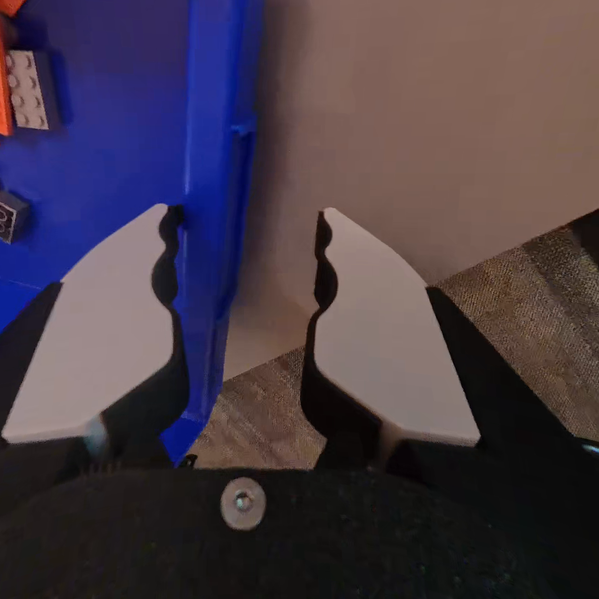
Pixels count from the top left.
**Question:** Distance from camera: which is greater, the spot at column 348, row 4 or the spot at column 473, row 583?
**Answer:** The spot at column 348, row 4 lies farther out.

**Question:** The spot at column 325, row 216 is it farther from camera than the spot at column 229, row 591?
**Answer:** Yes

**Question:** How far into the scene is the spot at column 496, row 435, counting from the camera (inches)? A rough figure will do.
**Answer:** Somewhere near 3 inches.

